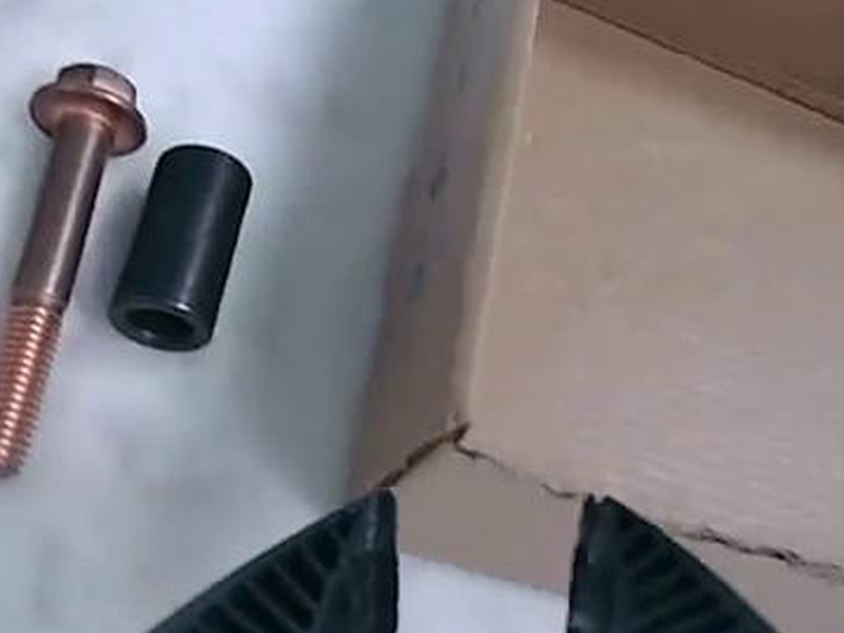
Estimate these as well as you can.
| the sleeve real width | 16mm. |
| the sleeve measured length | 36mm. |
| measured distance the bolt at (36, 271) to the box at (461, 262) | 68mm. |
